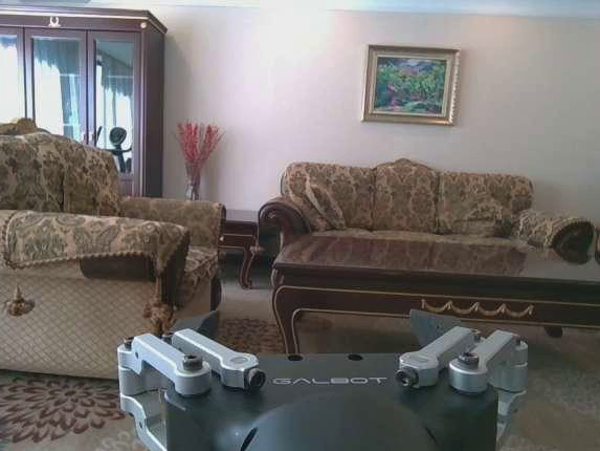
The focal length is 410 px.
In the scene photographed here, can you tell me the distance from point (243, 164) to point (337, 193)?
0.940 m

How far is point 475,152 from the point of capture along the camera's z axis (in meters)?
3.663

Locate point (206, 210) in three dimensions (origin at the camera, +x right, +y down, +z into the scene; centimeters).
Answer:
(-53.3, -8.7, 235.6)

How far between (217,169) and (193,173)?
0.840ft

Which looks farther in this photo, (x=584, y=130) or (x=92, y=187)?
(x=584, y=130)

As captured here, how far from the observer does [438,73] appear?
11.752ft

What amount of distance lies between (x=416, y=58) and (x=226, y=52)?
5.453ft

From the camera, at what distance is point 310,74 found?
11.936 feet

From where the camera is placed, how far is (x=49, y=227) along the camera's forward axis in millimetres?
1406

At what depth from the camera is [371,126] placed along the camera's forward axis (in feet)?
12.046

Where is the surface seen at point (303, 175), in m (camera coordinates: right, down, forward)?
(0.025, -0.411, 3.417)

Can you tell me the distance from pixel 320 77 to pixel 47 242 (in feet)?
9.311

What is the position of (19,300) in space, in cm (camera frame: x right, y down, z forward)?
(-96.3, 25.7, 139.4)

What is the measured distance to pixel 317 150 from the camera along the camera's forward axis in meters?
3.714

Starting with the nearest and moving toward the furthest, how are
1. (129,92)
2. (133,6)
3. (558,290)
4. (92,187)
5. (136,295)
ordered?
(136,295) → (558,290) → (92,187) → (129,92) → (133,6)

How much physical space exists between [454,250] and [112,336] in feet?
5.607

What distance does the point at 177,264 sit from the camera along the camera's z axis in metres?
1.574

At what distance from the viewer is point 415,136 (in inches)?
144.48

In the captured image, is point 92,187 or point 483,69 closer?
point 92,187

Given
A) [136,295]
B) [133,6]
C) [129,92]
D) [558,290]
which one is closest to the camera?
[136,295]

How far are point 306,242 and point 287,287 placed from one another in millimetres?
530

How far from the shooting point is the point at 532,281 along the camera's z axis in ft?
5.432
